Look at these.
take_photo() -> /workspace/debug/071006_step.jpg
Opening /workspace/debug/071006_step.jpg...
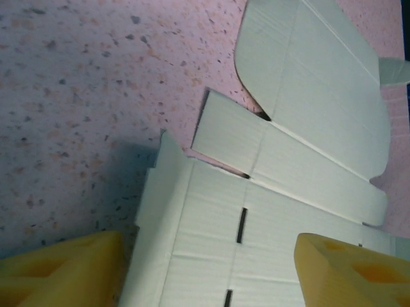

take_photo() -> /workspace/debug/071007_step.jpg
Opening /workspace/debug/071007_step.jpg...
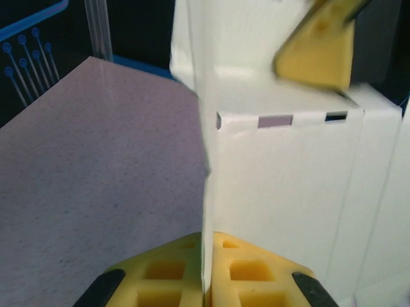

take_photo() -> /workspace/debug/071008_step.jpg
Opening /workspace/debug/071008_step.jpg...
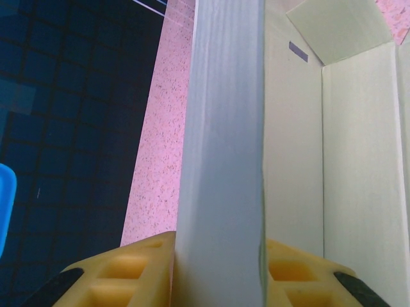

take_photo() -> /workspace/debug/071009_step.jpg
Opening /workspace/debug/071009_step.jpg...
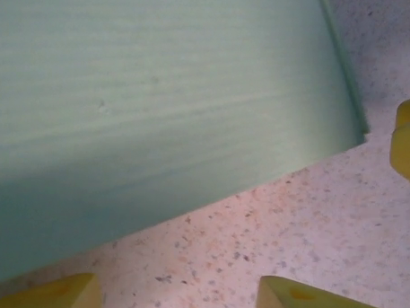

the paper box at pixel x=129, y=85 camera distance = 8.8 centimeters
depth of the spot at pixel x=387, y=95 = 26.1 centimeters
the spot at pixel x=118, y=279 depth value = 11.8 centimeters
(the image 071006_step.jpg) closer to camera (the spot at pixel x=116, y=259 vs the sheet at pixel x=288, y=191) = the spot at pixel x=116, y=259
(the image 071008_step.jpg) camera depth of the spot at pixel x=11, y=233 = 30.1 centimeters
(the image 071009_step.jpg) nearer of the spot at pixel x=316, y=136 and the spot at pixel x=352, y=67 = the spot at pixel x=316, y=136
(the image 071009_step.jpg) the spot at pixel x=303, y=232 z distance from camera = 18.0 centimeters
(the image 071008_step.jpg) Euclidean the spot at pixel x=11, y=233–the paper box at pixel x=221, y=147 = 34.8 centimeters
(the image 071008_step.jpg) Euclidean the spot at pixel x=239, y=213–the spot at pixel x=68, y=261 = 36.3 centimeters
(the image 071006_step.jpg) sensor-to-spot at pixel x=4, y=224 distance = 8.0 centimeters
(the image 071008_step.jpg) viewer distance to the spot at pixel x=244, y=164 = 6.5 centimeters
